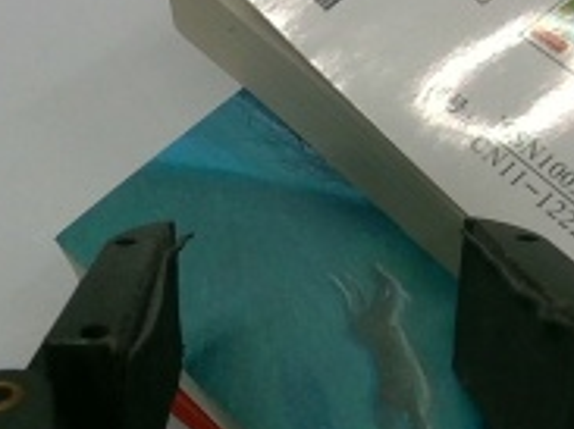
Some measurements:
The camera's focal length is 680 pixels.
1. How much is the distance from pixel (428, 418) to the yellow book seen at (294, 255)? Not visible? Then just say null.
null
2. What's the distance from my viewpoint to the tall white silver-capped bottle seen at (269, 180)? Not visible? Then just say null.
null
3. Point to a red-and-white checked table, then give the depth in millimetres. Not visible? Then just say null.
null
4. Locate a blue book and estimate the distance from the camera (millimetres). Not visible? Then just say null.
(312, 320), 114 mm
